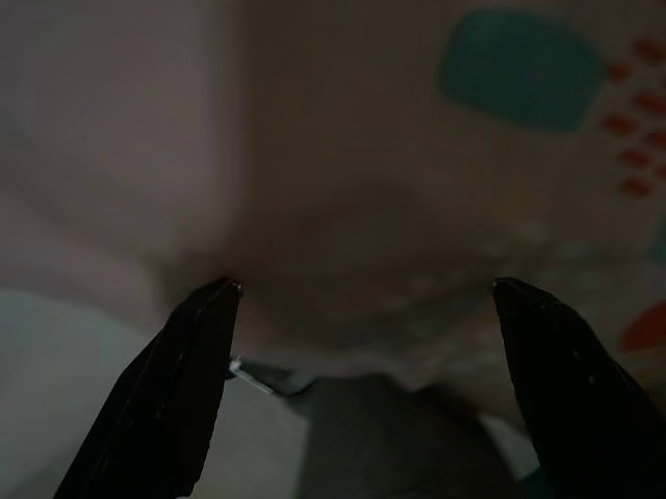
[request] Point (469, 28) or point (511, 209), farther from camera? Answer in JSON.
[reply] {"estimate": "point (511, 209)"}
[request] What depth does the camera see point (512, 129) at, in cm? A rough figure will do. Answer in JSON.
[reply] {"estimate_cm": 9}
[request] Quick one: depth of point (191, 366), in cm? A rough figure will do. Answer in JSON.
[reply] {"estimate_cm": 8}
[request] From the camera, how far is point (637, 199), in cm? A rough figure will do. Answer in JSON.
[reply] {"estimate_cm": 11}
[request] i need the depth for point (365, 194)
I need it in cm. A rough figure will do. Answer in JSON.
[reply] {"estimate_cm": 9}
